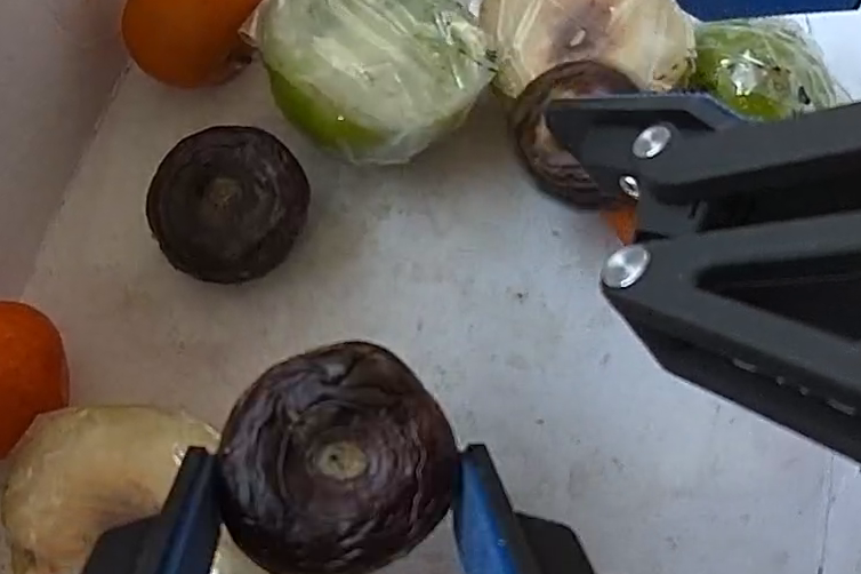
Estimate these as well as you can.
If the image were spun a whole turn in its own plane, would the dark purple fruit @ (x=561, y=182) lie to the right or left of the dark brown round fruit @ (x=339, y=451)?
Right.
If things can only be pushed rightward in the camera's view, which of the dark brown round fruit @ (x=339, y=451) or the dark purple fruit @ (x=561, y=182) should be pushed to widen the gap between them?
The dark purple fruit.
If they were exactly equal in size, which would fill less of the frame: the dark purple fruit @ (x=561, y=182) or the dark brown round fruit @ (x=339, y=451)?
The dark purple fruit.
Would the dark brown round fruit @ (x=339, y=451) lead if the dark brown round fruit @ (x=339, y=451) and the dark purple fruit @ (x=561, y=182) got reeled in toward the camera together?
Yes.
